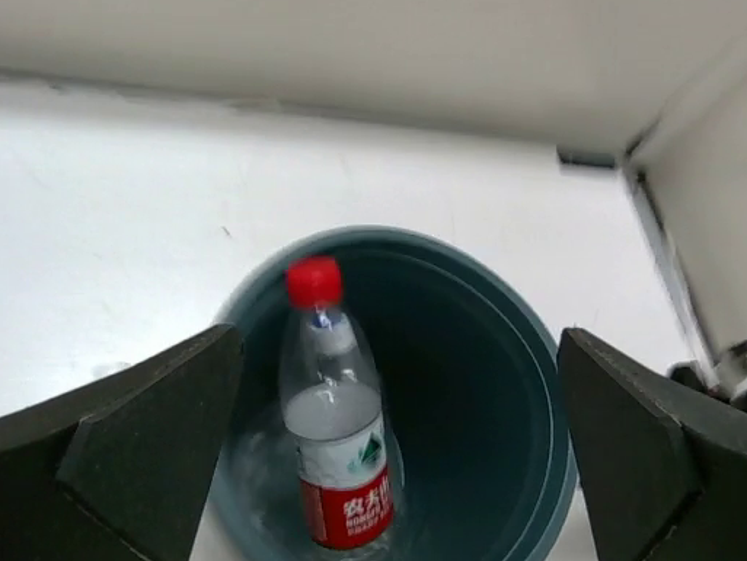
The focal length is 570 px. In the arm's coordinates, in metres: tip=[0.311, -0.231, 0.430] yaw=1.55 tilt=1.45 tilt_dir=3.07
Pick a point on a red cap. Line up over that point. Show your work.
Red cap: at (313, 277)
Spot straight below the gripper: (218, 535)
Gap right in the image ≈ 0.007 m
Gap up in the image ≈ 0.108 m
Image right, in the arm's axes = (cos(yaw), sin(yaw)) = (cos(1.55), sin(1.55)) = (0.021, 1.000)
Image up, in the arm's axes = (-sin(yaw), cos(yaw)) = (-1.000, 0.021)
Move = gap right × image right + gap up × image up = 0.007 × (0.021, 1.000) + 0.108 × (-1.000, 0.021) = (-0.108, 0.009) m
Target = tip + move = (0.311, -0.231) + (-0.108, 0.009) = (0.203, -0.222) m
Distance to move = √((-0.108)² + 0.009²) = 0.108 m
Lined up to begin with (within 0.02 m)? 0.108 ≥ 0.02, so no
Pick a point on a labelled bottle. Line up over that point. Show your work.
Labelled bottle: at (329, 379)
Spot straight below the gripper: (218, 535)
Gap right in the image ≈ 0.033 m
Gap up in the image ≈ 0.068 m
Image right, in the arm's axes = (cos(yaw), sin(yaw)) = (cos(1.55), sin(1.55)) = (0.021, 1.000)
Image up, in the arm's axes = (-sin(yaw), cos(yaw)) = (-1.000, 0.021)
Move = gap right × image right + gap up × image up = 0.033 × (0.021, 1.000) + 0.068 × (-1.000, 0.021) = (-0.067, 0.034) m
Target = tip + move = (0.311, -0.231) + (-0.067, 0.034) = (0.244, -0.197) m
Distance to move = √((-0.067)² + 0.034²) = 0.075 m
Lined up to begin with (within 0.02 m)? 0.075 ≥ 0.02, so no
